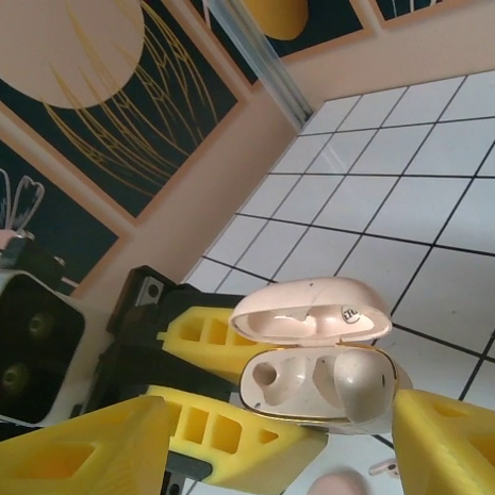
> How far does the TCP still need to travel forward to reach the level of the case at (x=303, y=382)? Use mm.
29 millimetres.
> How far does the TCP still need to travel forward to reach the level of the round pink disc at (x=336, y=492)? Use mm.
155 millimetres.
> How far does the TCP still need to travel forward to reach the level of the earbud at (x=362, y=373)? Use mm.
18 millimetres.
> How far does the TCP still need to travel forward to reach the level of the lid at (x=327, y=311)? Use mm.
36 millimetres.
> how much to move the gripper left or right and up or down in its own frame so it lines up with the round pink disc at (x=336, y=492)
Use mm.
53 millimetres to the right, 253 millimetres down.
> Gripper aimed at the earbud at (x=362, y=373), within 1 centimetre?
No.
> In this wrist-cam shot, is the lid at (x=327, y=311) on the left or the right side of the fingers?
Right.
